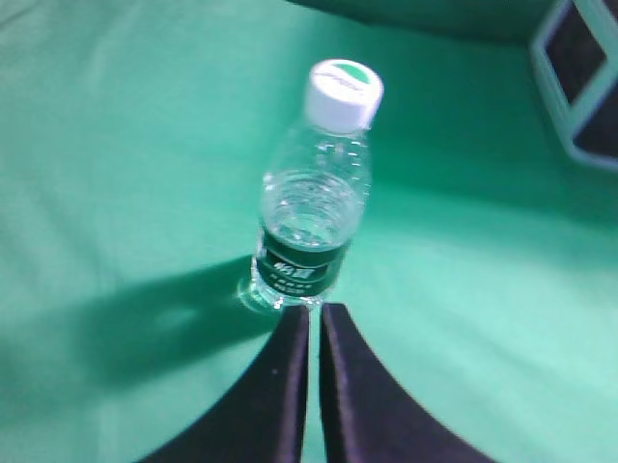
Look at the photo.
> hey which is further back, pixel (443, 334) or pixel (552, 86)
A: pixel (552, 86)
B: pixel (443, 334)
A
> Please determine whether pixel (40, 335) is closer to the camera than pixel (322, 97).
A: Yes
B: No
B
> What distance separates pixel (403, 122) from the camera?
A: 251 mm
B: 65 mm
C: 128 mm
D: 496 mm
D
